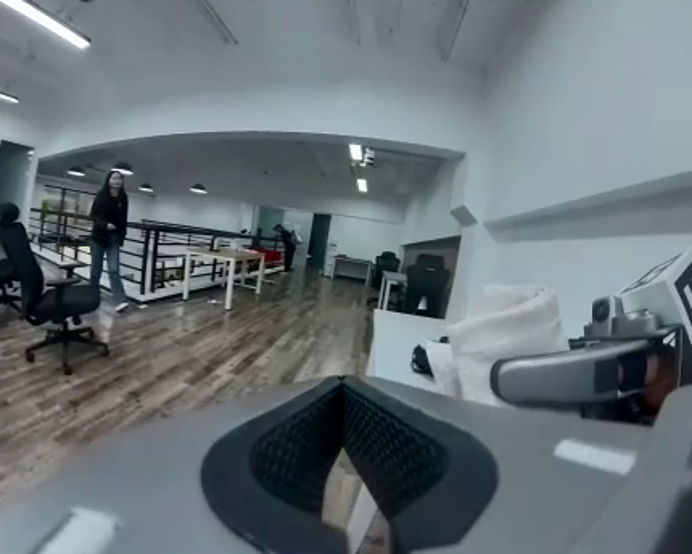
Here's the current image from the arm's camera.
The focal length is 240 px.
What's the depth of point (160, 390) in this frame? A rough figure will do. 127 centimeters
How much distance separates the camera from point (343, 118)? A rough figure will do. 207 centimeters
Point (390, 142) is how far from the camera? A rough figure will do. 209 centimeters
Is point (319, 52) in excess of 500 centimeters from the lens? No
